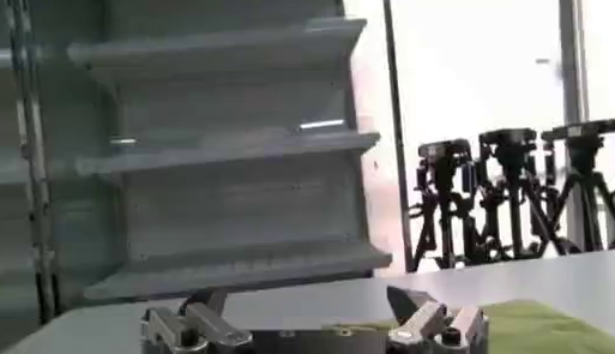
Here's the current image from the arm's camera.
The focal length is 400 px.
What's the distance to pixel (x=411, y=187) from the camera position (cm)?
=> Close to 155.6 centimetres.
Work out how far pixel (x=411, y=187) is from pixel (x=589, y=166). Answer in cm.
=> It's about 59.7 centimetres.
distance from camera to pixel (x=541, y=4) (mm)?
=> Pixel (x=541, y=4) sits about 1873 millimetres away.
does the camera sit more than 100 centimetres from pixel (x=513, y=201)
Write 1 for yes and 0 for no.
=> 1
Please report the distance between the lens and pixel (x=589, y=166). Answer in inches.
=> Roughly 56.4 inches.
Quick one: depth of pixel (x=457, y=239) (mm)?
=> 1358 millimetres, roughly.
